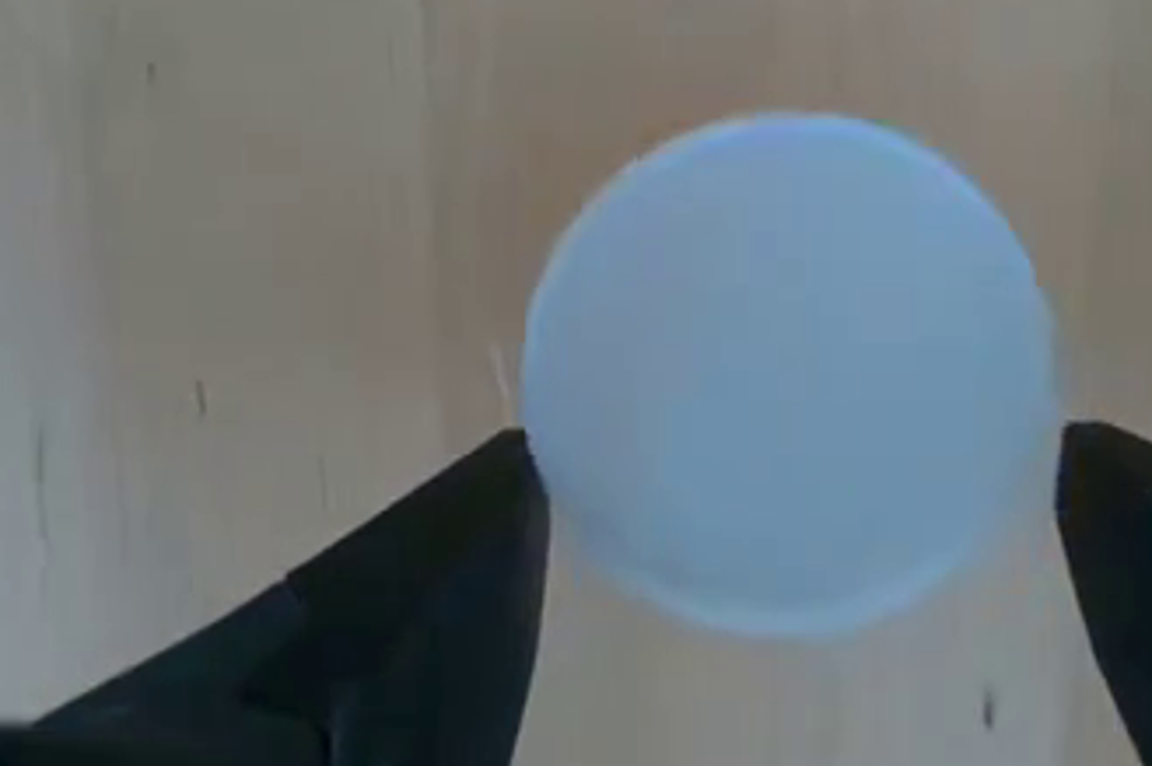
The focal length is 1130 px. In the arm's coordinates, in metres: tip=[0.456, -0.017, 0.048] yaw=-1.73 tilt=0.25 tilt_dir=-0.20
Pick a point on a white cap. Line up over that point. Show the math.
White cap: pixel (789, 393)
Going straight down, the gripper lands at: (800, 485)
Offset right in the image ≈ -0.003 m
Offset up in the image ≈ 0.012 m
Image right, in the arm's axes = (cos(yaw), sin(yaw)) = (cos(-1.73), sin(-1.73)) = (-0.159, -0.987)
Image up, in the arm's axes = (-sin(yaw), cos(yaw)) = (0.987, -0.159)
Move = offset right × image right + offset up × image up = -0.003 × (-0.159, -0.987) + 0.012 × (0.987, -0.159) = (0.012, 0.001) m
Target = tip + move = (0.456, -0.017) + (0.012, 0.001) = (0.468, -0.016) m
Length of the move = √(0.012² + 0.001²) = 0.012 m
Lined up already (within 0.02 m)? 0.012 < 0.02, so yes
